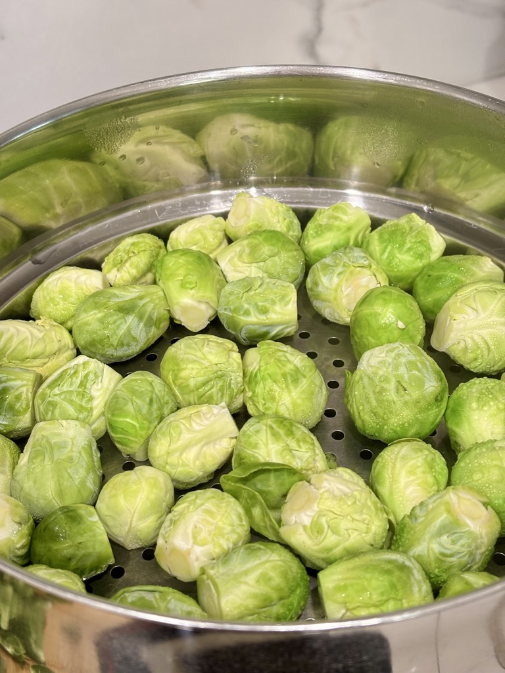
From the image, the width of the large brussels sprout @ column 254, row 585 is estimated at 3 cm.
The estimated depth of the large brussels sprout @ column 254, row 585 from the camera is 35 cm.
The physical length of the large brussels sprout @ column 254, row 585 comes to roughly 4 cm.
